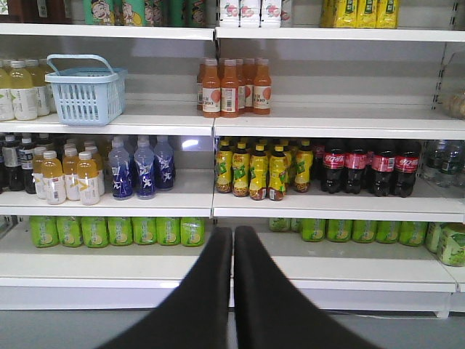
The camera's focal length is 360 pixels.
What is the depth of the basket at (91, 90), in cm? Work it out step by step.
True span ≈ 20.4 cm
Endpoints: (50, 89), (124, 91)
Span in the image = √((124 − 50)² + (91 − 89)²) = 74 px
Distance from the camera = focal length × true span ÷ span in the image = 360 × 20.4 ÷ 74 = 99.2 cm
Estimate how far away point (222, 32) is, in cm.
105.8
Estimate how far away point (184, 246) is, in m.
1.29
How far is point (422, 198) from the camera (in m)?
1.38
